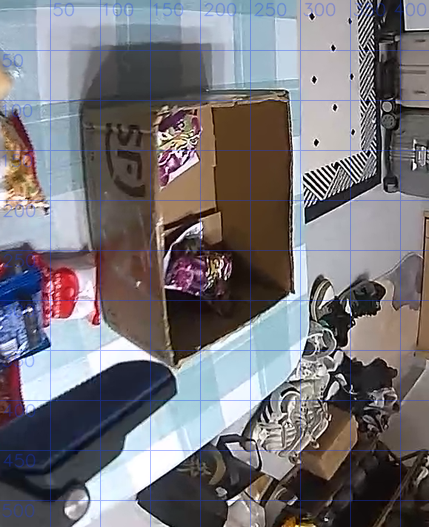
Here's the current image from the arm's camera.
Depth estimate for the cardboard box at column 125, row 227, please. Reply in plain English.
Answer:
The cardboard box at column 125, row 227 is at a depth of 342 millimeters.
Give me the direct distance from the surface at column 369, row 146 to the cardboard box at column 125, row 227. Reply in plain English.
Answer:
The distance separating the surface at column 369, row 146 and the cardboard box at column 125, row 227 is roughly 1477 millimeters.
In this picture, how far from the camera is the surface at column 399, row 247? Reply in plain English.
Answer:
The depth of the surface at column 399, row 247 is 2028 millimeters.
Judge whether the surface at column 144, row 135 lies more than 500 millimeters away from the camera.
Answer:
no
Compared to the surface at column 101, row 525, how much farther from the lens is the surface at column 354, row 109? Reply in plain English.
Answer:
The extra depth of the surface at column 354, row 109 over the surface at column 101, row 525 is 414 millimeters.
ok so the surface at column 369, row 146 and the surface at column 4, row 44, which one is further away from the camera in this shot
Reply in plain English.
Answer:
Seen from the camera, of the surface at column 369, row 146 and the surface at column 4, row 44 the further one is the surface at column 369, row 146.
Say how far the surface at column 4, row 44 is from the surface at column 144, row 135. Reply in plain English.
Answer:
A string stretched from the surface at column 4, row 44 to the surface at column 144, row 135 would measure 140 millimeters.
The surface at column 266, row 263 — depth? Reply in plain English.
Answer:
The picture puts the surface at column 266, row 263 at a depth of 460 millimeters.
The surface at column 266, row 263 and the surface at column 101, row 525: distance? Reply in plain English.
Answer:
The surface at column 266, row 263 and the surface at column 101, row 525 are 1021 millimeters apart.
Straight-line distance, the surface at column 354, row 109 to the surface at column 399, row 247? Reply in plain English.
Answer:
Straight-line distance, the surface at column 354, row 109 to the surface at column 399, row 247: 819 millimeters.
